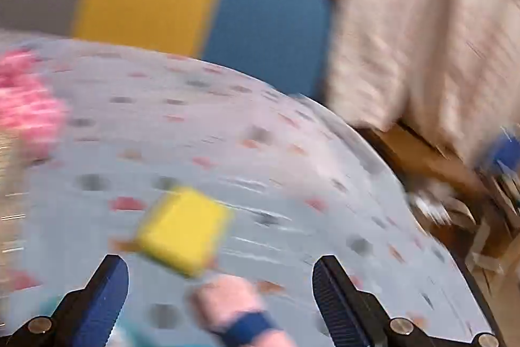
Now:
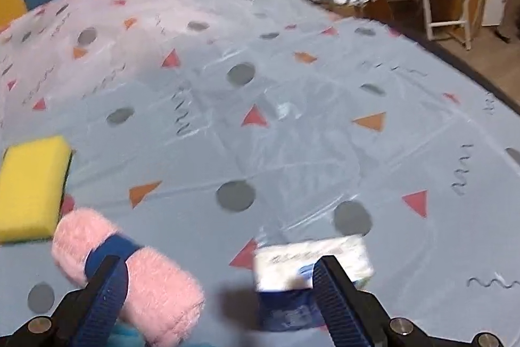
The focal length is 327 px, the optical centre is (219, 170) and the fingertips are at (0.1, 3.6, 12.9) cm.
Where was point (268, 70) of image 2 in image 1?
[374, 252]
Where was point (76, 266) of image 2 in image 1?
[220, 315]
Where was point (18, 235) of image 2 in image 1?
[163, 257]
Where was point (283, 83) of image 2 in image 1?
[379, 266]
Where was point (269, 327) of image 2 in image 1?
out of view
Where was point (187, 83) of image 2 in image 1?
[323, 230]
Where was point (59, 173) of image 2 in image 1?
[218, 235]
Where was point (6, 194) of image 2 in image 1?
[172, 222]
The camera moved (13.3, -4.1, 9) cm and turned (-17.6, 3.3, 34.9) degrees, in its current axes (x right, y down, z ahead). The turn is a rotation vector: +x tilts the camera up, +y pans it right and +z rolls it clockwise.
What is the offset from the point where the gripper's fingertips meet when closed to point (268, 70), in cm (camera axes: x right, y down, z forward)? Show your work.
Same point in image 1: (374, 252)
Lens distortion: too large to triangulate
Depth ≈ 33.6 cm
Right of the camera ≈ 5.3 cm
Down from the camera ≈ -10.8 cm
Offset = (right, down, depth) − fingertips = (5.3, -10.8, 33.6) − (0.1, 3.6, 12.9) = (5.2, -14.4, 20.7) cm
If I closed now, would that point be between the fingertips? no
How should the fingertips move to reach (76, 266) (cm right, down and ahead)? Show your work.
Same point in image 1: (220, 315)
Lens distortion: too large to triangulate
Depth ≈ 20.2 cm
Right of the camera ≈ -9.7 cm
Down from the camera ≈ 6.5 cm
Offset = (right, down, depth) − fingertips = (-9.7, 6.5, 20.2) − (0.1, 3.6, 12.9) = (-9.8, 2.9, 7.3) cm
If I closed now, would that point be between the fingertips? no
